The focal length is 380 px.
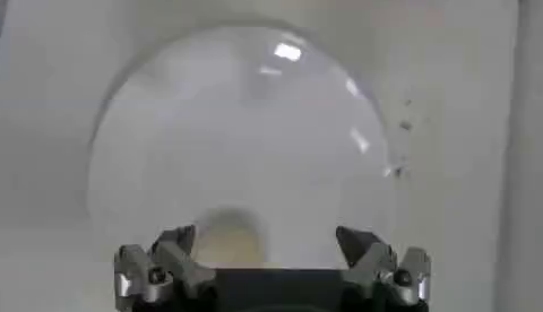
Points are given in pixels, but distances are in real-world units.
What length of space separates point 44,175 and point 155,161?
4.17 inches

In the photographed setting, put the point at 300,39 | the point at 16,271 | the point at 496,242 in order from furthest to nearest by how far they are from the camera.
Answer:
the point at 496,242 > the point at 300,39 > the point at 16,271

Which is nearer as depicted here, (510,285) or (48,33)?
(48,33)

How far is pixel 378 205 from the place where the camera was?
0.44 m

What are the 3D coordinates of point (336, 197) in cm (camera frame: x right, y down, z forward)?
(7.3, 4.7, 42.9)

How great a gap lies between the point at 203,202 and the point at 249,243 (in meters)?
0.07

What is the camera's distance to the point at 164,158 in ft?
1.24

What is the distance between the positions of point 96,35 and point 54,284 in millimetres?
249

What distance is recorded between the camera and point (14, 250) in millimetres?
339

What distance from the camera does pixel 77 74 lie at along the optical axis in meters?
0.36

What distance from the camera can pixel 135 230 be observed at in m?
0.37

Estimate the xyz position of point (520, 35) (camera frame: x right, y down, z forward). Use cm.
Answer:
(33.5, -16.2, 51.8)

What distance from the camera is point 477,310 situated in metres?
0.48

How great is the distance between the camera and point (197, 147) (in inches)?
15.34

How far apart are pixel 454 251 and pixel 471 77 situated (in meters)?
0.22

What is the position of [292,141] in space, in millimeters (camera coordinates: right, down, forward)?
(22, -16, 418)

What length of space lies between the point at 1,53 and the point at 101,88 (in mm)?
97

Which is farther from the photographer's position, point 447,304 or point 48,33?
point 447,304

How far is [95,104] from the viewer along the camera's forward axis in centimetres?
36.6

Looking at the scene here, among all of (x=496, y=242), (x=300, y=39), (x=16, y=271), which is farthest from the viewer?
(x=496, y=242)

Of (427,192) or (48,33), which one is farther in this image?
(427,192)

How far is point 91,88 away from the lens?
36.6 cm

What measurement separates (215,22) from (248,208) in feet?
0.68
